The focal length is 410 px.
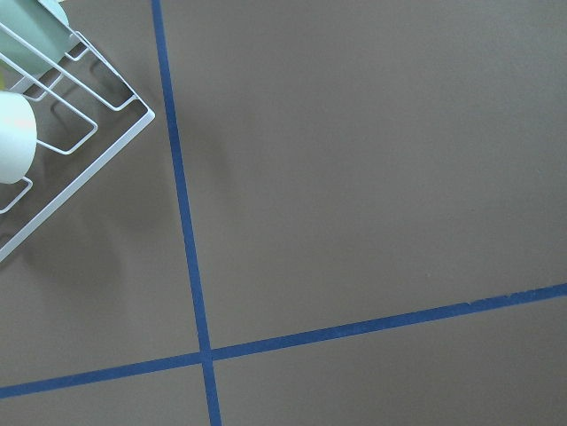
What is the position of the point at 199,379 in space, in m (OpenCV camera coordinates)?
(-0.075, 0.146, 0.368)

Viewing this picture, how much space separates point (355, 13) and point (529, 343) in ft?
1.11

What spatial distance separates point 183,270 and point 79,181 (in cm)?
14.2

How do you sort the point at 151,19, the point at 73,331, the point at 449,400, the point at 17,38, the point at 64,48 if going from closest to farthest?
1. the point at 17,38
2. the point at 449,400
3. the point at 64,48
4. the point at 73,331
5. the point at 151,19

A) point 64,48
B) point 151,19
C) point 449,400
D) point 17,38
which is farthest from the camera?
point 151,19

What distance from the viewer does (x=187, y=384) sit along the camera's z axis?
368 mm

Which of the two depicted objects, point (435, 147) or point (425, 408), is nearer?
point (425, 408)

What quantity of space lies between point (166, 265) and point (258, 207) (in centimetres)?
10.3

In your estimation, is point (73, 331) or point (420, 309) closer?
point (420, 309)

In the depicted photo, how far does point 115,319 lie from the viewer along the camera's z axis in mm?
386

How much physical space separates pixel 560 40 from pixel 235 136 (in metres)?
0.31

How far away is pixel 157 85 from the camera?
42.0 cm

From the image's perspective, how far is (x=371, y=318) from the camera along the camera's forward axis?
35.8 centimetres

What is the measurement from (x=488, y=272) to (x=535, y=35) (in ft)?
0.73

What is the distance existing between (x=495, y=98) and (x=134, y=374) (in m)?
0.41

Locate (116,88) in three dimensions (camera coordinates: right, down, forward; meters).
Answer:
(-0.172, -0.131, 0.424)

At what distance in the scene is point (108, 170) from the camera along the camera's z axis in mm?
412

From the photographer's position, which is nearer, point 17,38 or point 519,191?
point 17,38

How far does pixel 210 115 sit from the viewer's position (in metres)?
0.41

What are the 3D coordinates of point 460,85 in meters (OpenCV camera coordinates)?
(0.163, -0.120, 0.381)

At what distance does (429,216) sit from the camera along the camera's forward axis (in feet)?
1.20

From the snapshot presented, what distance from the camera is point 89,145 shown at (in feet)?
1.37

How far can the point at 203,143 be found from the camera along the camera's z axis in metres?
0.40
